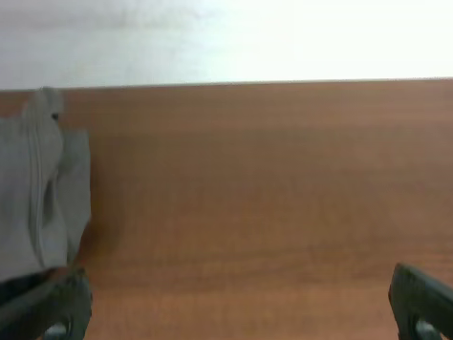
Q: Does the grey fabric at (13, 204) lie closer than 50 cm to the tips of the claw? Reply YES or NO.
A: YES.
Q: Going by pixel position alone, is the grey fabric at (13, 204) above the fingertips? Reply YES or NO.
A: YES.
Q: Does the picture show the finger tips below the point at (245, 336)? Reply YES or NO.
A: NO.
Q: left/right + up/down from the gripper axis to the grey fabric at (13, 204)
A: Left 23.1 cm / down 9.4 cm.
